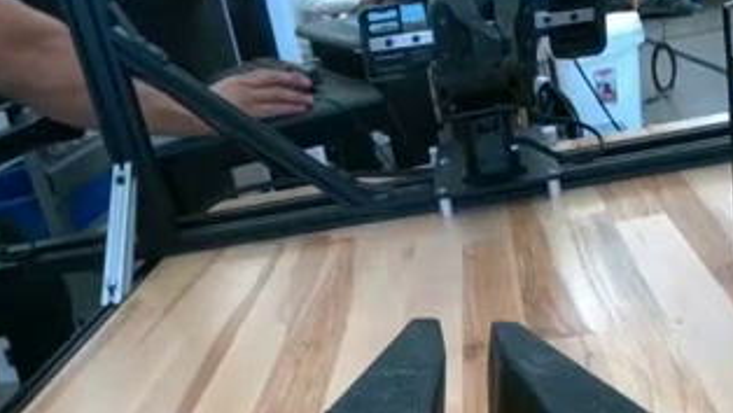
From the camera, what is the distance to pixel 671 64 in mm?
4149

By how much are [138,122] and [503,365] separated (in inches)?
29.26

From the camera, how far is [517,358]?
0.089m

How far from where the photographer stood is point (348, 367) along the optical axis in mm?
509

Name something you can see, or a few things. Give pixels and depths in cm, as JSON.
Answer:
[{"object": "table", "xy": [318, 360], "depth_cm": 52.8}]

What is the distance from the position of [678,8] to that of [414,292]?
4.405 metres

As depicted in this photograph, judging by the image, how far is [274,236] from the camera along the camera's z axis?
0.805 meters

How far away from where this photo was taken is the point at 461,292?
0.578m

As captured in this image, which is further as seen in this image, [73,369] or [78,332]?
[78,332]

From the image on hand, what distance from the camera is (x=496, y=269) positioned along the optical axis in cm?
60.4

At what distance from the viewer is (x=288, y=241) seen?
77.8 centimetres

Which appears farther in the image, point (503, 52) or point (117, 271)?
point (117, 271)

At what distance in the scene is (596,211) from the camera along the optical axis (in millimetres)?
673

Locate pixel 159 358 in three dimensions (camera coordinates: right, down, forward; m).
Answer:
(-0.160, 0.118, 0.589)

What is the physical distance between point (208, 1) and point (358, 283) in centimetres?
159.4

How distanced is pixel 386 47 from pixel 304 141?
23.23 inches

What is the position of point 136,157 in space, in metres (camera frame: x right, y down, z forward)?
(-0.235, -0.050, 0.784)

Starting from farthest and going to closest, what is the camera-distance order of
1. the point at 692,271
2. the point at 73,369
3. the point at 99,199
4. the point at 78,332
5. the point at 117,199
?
1. the point at 99,199
2. the point at 117,199
3. the point at 78,332
4. the point at 73,369
5. the point at 692,271
